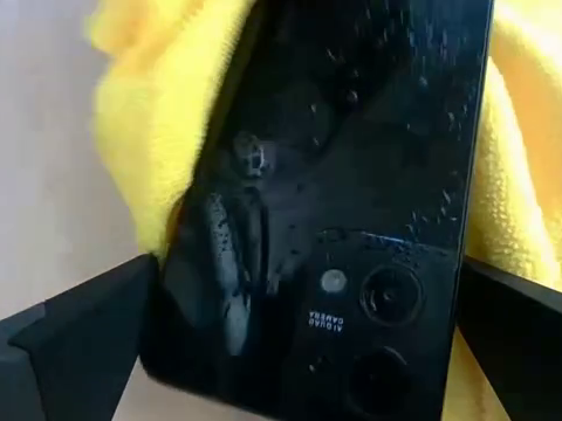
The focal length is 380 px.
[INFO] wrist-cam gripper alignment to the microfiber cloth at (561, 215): right: 7.4 centimetres, up: 1.5 centimetres
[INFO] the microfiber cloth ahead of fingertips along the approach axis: 0.9 centimetres
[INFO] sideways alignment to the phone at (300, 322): left: 0.5 centimetres
